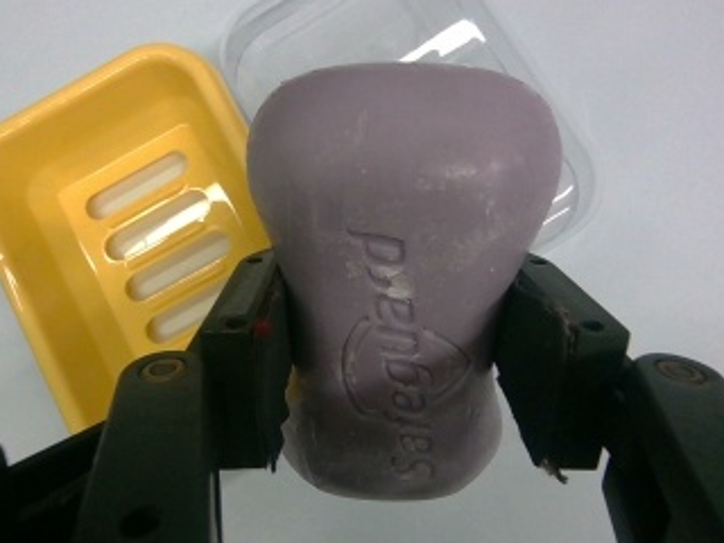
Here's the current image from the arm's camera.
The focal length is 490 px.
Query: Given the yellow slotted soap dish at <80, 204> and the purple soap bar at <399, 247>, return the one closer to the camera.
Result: The purple soap bar
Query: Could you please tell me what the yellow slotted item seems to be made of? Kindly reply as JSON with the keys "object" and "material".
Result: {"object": "yellow slotted dish", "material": "plastic"}
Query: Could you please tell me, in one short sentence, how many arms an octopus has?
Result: An octopus has eight arms.
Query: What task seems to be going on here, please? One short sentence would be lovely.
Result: The gripper seems to be picking up or placing a bar of soap near its dish.
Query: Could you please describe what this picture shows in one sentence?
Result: A black two-fingered gripper holds a purple bar of Safeguard soap above a pale surface, with a yellow slotted dish and a clear plastic lid or container behind it.
